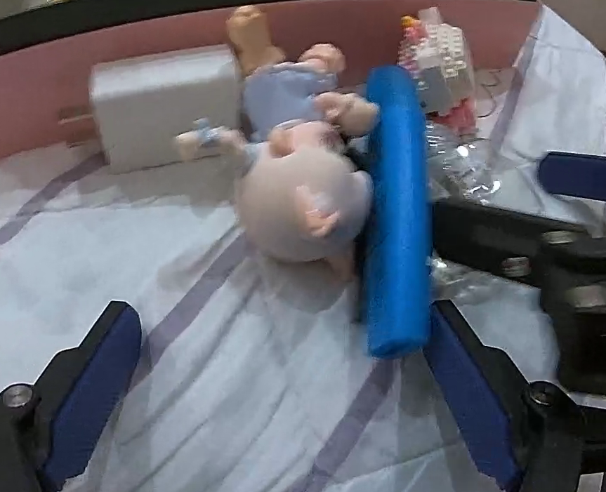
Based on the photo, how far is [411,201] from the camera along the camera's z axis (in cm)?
11.5

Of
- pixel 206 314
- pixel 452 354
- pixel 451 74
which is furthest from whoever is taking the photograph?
pixel 451 74

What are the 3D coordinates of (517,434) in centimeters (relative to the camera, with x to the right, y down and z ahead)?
(3.9, 3.6, 6.7)

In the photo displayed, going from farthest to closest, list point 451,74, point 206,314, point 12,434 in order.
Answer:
point 451,74
point 206,314
point 12,434

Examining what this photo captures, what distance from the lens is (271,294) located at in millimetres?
129

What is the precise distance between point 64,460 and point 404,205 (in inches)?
3.97

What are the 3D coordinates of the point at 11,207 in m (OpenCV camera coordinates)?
(-0.103, -0.011, 0.129)

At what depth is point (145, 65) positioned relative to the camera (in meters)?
0.126

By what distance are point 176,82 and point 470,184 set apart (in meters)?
0.110

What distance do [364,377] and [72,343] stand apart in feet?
0.275

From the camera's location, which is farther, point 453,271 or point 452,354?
point 453,271

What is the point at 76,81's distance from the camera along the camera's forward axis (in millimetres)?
129

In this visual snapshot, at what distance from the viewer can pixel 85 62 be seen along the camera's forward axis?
0.124m

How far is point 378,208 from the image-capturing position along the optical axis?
118mm

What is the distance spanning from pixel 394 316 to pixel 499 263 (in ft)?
0.113

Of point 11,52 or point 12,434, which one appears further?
point 11,52

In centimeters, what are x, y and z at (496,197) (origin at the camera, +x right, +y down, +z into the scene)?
(7.9, -1.8, 16.2)

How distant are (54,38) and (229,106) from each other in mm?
65

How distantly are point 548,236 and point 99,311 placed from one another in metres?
0.123

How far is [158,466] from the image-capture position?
0.098 meters

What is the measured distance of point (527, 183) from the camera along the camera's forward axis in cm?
16.9

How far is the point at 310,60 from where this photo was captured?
136mm

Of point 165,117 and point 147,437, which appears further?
point 165,117
